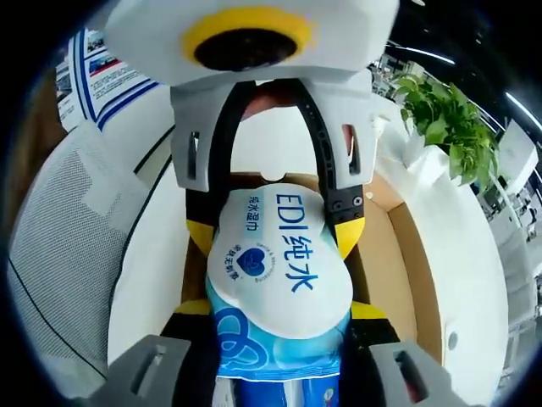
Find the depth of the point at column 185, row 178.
0.09 m
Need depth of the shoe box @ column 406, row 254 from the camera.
0.23 m
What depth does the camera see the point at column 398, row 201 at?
0.25 m
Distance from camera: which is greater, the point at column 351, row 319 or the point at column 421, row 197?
the point at column 421, row 197
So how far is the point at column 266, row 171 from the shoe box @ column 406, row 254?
0.29 m
